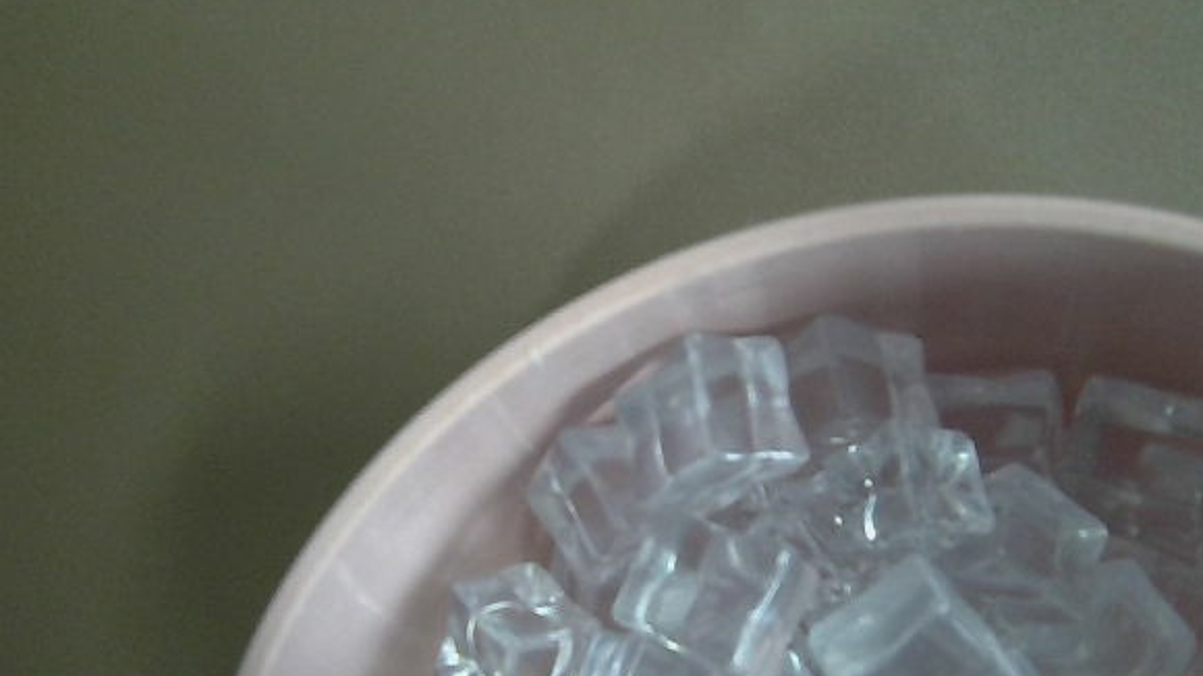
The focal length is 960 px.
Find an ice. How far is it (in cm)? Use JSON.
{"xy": [724, 594], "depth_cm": 15.5}
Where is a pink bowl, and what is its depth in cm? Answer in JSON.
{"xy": [1079, 289], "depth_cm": 13.0}
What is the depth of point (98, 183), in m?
0.211
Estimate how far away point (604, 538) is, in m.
0.159
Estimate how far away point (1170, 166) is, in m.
0.197
